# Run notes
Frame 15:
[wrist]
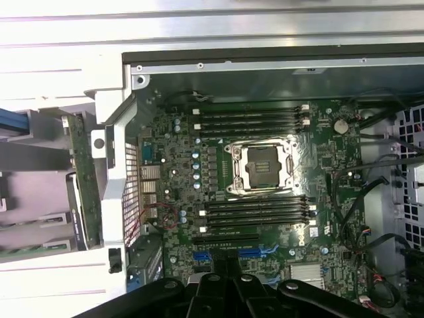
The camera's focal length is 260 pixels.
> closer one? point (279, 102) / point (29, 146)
point (29, 146)
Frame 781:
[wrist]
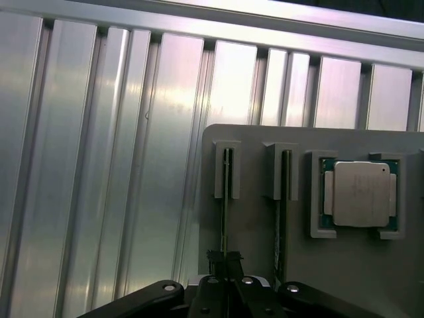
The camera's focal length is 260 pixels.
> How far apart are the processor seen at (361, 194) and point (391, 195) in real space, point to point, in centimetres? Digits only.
2.2
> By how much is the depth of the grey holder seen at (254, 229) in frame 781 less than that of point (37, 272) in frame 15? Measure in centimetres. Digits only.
18.6
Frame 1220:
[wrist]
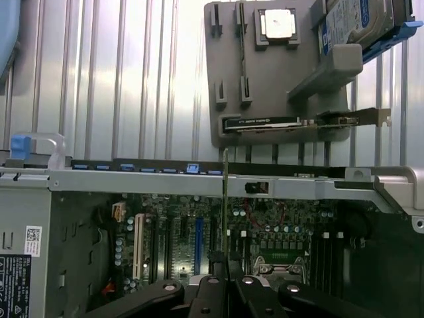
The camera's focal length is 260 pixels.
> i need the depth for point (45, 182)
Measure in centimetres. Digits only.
21.4
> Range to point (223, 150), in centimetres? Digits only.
38.8
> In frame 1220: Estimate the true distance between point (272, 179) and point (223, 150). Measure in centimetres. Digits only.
17.3
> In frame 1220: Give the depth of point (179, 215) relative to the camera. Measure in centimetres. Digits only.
36.5
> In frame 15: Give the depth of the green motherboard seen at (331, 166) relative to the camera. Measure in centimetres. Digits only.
36.6
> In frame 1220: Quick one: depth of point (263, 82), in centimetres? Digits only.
38.6
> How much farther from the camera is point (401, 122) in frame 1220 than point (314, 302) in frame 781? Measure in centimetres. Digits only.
31.0
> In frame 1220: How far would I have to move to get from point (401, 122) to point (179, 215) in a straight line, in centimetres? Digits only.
36.7
